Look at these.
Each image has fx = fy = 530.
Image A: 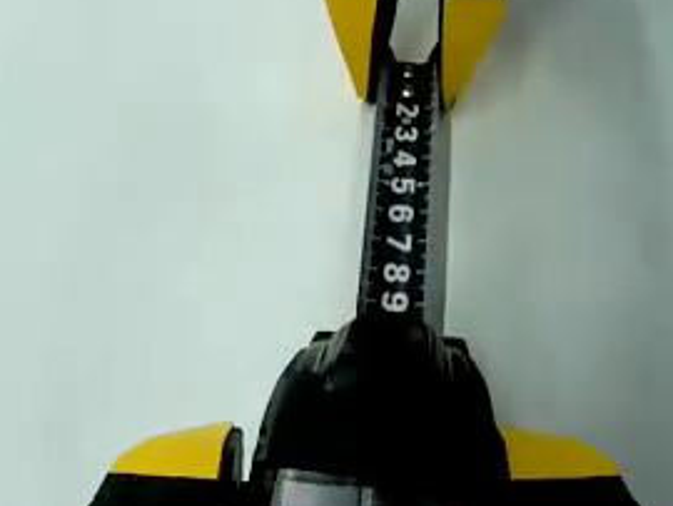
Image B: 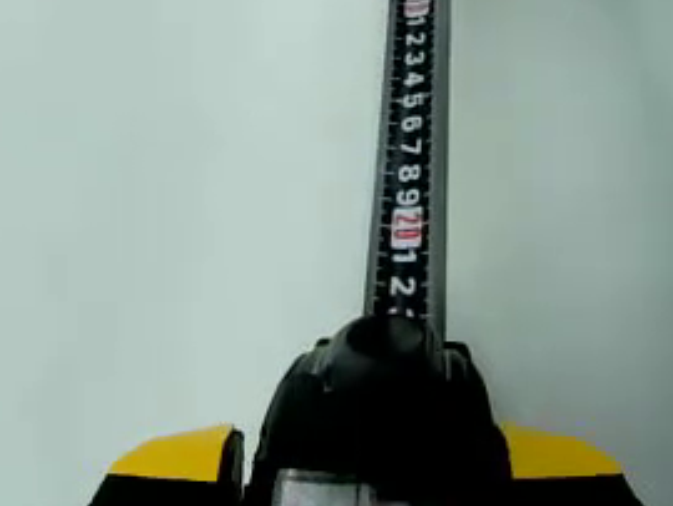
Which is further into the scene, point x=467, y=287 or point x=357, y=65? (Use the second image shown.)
Point x=357, y=65.
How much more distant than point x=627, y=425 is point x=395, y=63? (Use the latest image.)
5.1 cm.
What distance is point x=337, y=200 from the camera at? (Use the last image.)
18.9 cm.
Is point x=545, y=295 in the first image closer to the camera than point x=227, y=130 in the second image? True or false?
True.
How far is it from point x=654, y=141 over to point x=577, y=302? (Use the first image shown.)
8.1 cm.
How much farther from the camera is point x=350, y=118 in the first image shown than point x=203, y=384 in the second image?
2.9 cm.
